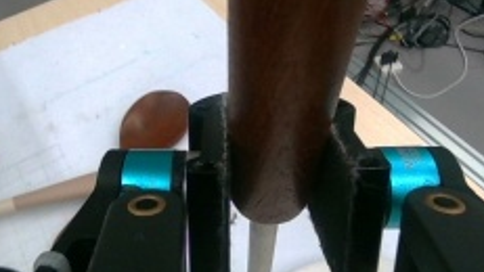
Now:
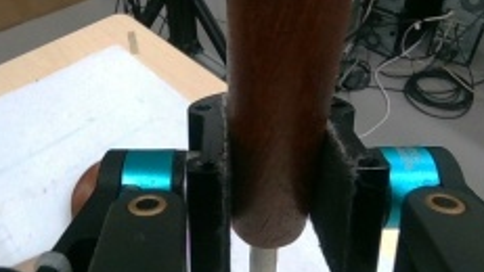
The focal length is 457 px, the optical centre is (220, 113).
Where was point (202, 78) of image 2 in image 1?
hidden
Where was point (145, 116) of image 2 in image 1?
[199, 52]
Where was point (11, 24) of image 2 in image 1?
out of view
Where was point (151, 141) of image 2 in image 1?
[203, 78]
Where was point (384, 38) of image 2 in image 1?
out of view
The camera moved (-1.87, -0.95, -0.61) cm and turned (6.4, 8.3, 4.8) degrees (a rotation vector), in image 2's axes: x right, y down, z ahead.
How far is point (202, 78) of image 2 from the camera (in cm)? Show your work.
In image 1: hidden, so can't triangulate
Depth by eye: about 65.8 cm
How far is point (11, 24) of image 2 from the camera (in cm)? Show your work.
In image 1: out of view, so can't triangulate
Depth by eye: about 191.0 cm
